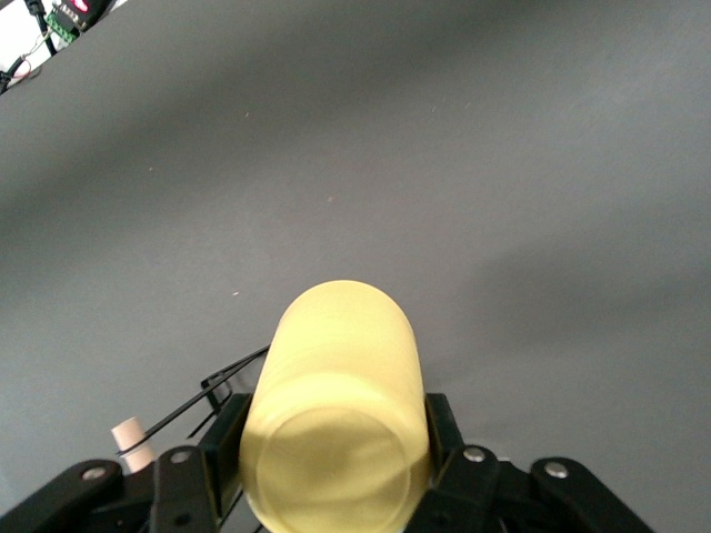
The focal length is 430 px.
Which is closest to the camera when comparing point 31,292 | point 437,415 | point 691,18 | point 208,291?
point 437,415

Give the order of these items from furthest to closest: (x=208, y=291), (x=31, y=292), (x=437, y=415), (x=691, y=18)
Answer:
(x=31, y=292) > (x=208, y=291) > (x=691, y=18) > (x=437, y=415)

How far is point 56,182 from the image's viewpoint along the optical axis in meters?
0.44

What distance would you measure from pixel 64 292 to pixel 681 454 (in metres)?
0.60

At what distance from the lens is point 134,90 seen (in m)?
0.42

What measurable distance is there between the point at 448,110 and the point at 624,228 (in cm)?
17.3

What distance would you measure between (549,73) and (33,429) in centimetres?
63.6

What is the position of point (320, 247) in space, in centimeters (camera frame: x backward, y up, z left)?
(-39.6, 1.9, 3.5)

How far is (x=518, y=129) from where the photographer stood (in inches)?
13.85

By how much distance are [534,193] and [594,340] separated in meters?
0.13

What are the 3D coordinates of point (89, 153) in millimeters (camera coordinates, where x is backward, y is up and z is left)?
(-433, 116, 274)

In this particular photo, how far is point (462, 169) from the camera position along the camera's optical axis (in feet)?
1.20

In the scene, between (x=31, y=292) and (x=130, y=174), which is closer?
(x=130, y=174)

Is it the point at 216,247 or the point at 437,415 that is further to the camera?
the point at 216,247

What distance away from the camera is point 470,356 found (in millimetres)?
380

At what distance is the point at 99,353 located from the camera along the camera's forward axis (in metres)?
0.45

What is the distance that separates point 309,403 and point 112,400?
432mm

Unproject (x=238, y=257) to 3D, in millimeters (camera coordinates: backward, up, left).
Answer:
(-413, 11, 115)

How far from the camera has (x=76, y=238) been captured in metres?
0.45

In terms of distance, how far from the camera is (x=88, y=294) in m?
0.45

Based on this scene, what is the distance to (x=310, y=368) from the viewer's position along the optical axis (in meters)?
0.13

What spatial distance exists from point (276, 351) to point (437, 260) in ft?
0.80

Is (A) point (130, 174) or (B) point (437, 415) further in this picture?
(A) point (130, 174)
